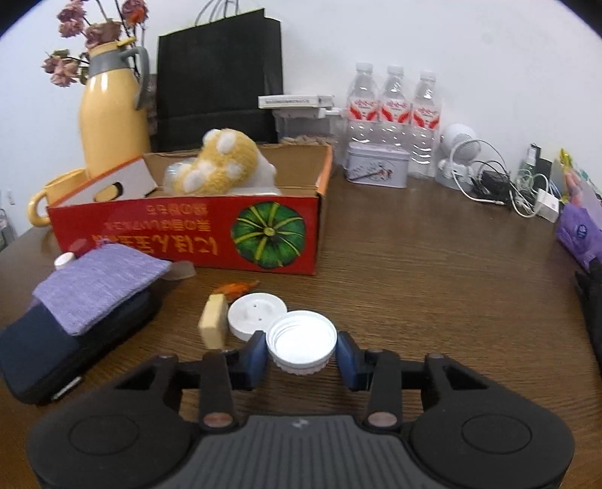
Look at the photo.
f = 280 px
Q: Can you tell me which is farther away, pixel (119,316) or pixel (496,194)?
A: pixel (496,194)
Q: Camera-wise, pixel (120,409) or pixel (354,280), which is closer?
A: pixel (120,409)
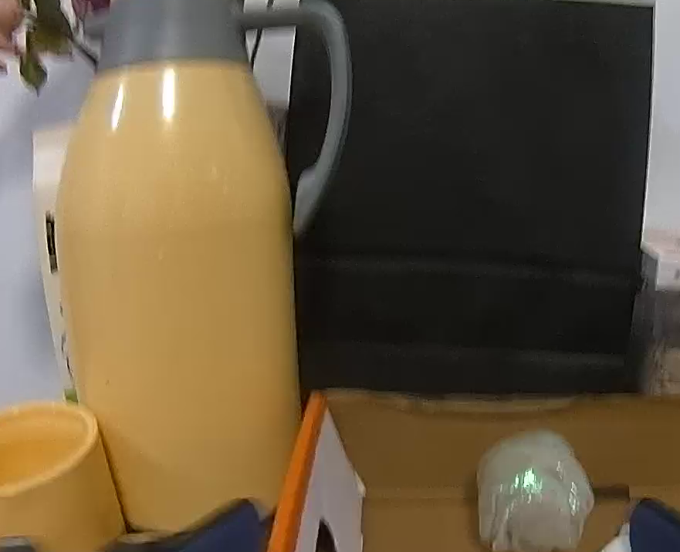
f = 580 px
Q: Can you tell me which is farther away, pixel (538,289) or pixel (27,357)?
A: pixel (27,357)
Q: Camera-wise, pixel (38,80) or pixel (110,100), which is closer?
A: pixel (110,100)
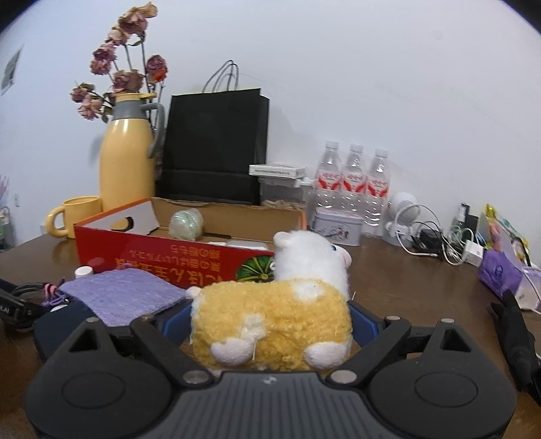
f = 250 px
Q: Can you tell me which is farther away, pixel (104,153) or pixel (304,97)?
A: pixel (304,97)
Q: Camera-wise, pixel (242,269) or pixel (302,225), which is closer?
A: pixel (242,269)
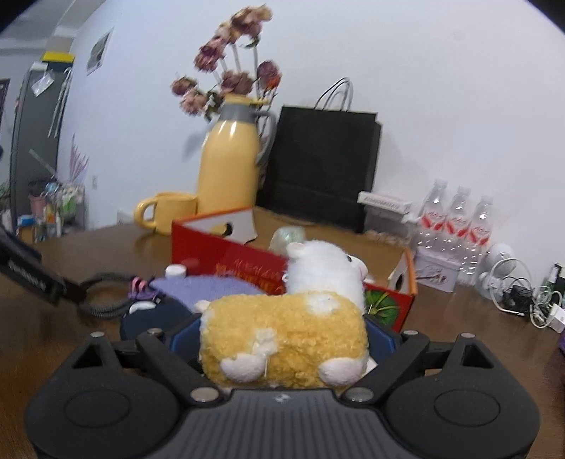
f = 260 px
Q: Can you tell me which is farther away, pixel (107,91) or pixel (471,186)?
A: pixel (107,91)
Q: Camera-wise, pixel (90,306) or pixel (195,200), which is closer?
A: pixel (90,306)
